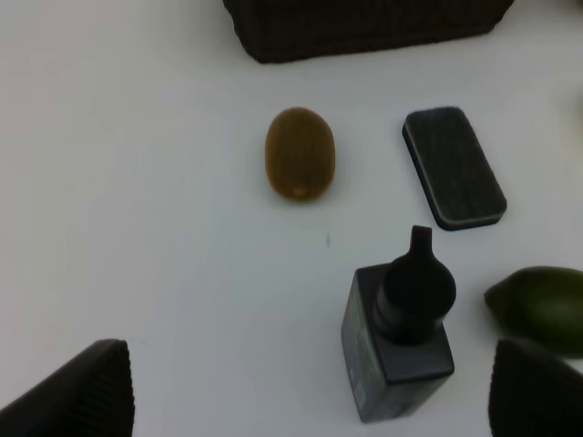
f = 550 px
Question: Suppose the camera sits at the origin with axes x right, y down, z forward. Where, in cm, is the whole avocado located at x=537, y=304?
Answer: 14.8, 5.1, 34.2

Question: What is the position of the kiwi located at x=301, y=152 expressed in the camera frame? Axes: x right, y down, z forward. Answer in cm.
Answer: 0.3, -5.1, 41.0

